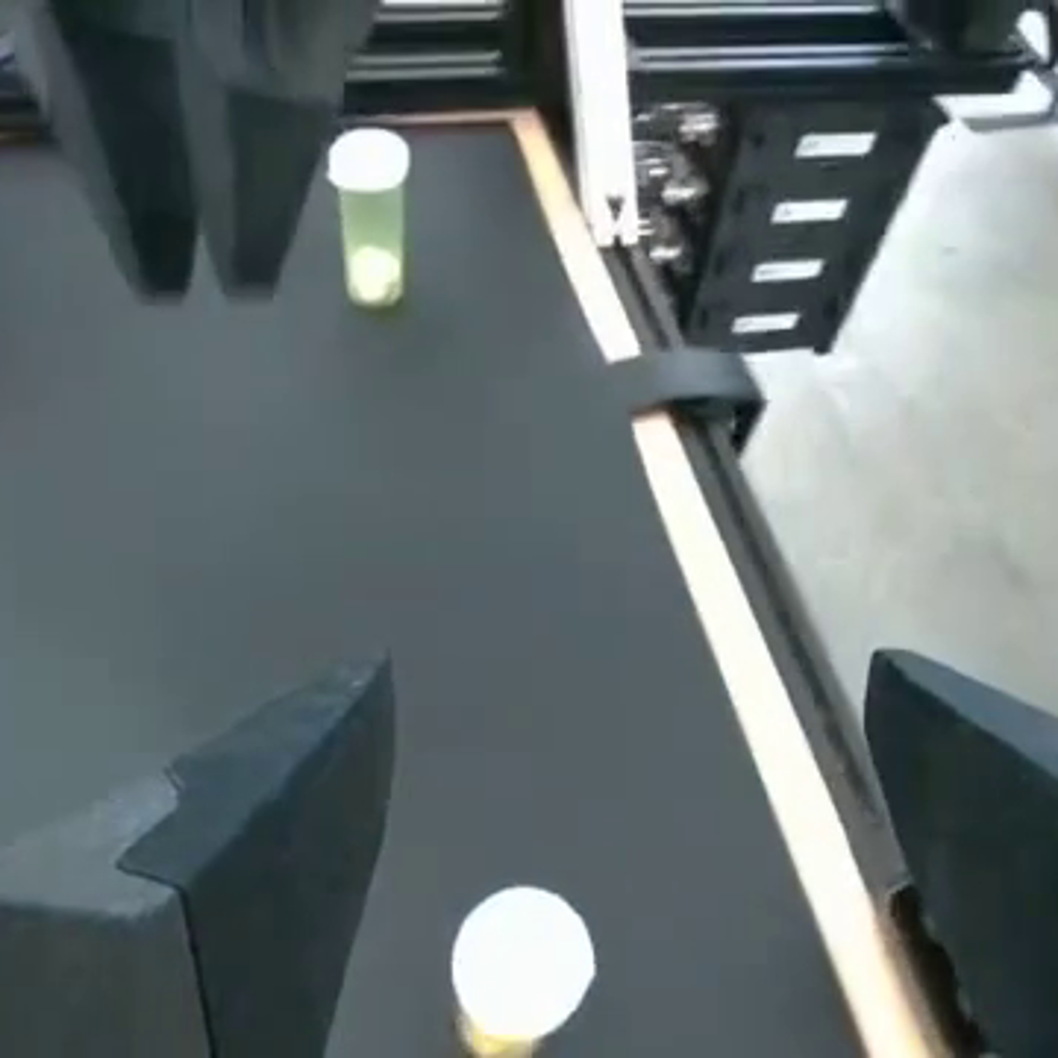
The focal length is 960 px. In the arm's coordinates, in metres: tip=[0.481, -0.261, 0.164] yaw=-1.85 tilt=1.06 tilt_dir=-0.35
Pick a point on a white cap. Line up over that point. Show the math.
White cap: pixel (524, 950)
Going straight down, the gripper lands at: (528, 971)
Error right in the picture ≈ -0.001 m
Error up in the picture ≈ 0.004 m
Picture right, in the arm's axes = (cos(yaw), sin(yaw)) = (cos(-1.85), sin(-1.85)) = (-0.276, -0.961)
Picture up, in the arm's axes = (-sin(yaw), cos(yaw)) = (0.961, -0.276)
Move = error right × picture right + error up × picture up = -0.001 × (-0.276, -0.961) + 0.004 × (0.961, -0.276) = (0.004, 0.000) m
Goal = tip + move = (0.481, -0.261) + (0.004, 0.000) = (0.485, -0.261) m
Distance to move = √(0.004² + 0.000²) = 0.004 m
Lined up before moving (within 0.02 m)? 0.004 < 0.02, so yes
